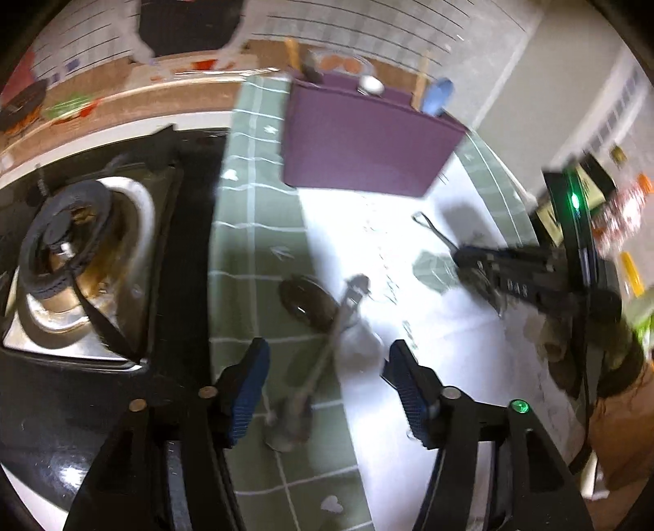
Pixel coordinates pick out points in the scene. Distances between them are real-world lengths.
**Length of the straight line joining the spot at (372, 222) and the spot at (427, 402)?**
19.8 cm

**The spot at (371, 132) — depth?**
19.4 cm

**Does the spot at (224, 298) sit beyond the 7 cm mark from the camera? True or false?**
true

